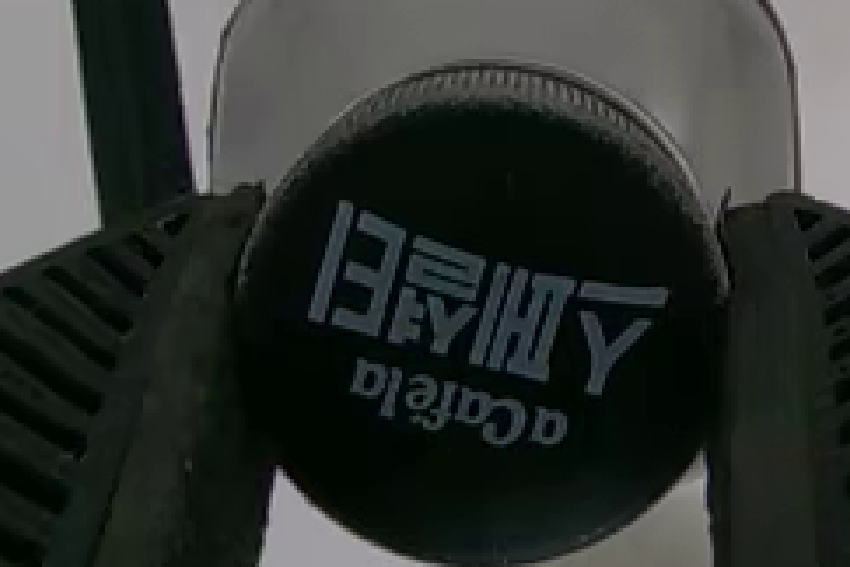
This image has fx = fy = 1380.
width of the black cap in centimeters? Roughly is fine.
4
